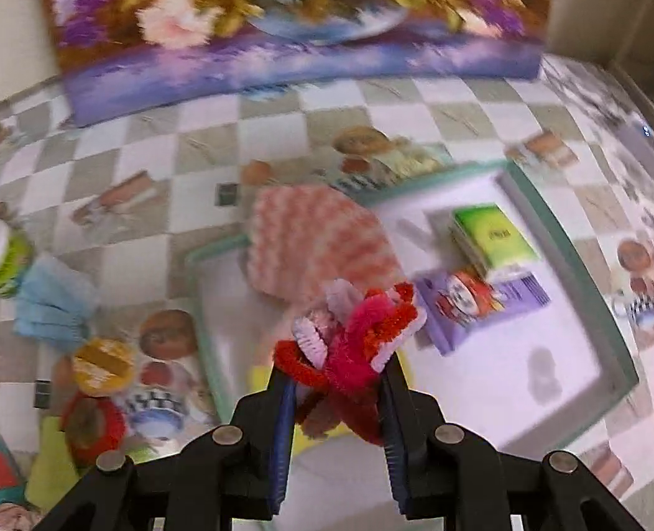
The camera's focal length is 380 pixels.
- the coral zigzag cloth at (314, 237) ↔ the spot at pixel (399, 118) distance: 20.6 centimetres
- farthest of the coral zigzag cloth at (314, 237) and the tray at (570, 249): the tray
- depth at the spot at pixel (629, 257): 30.2 centimetres
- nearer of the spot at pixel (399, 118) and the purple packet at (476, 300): the purple packet at (476, 300)
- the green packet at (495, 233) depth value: 27.0 centimetres
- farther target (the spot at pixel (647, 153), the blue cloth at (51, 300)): the spot at pixel (647, 153)
